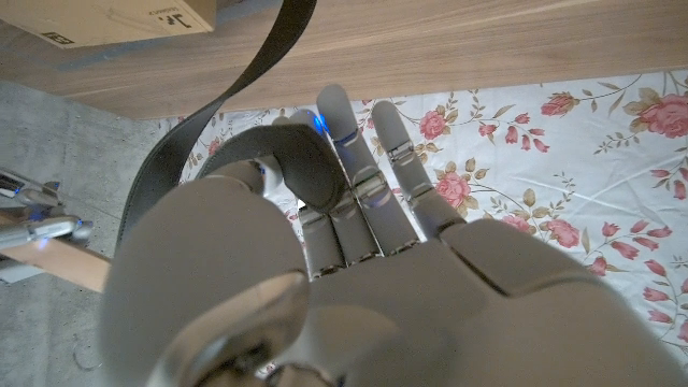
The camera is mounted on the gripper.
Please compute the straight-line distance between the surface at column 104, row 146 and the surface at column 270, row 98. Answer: 579 millimeters
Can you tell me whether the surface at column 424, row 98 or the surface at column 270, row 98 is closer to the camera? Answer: The surface at column 424, row 98
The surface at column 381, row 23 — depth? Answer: 292 millimeters
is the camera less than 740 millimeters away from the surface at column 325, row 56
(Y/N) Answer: Y
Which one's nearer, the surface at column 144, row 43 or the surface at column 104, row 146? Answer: The surface at column 144, row 43
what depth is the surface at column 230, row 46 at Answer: 360 millimeters
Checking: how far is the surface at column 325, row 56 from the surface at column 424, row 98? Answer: 208 millimeters
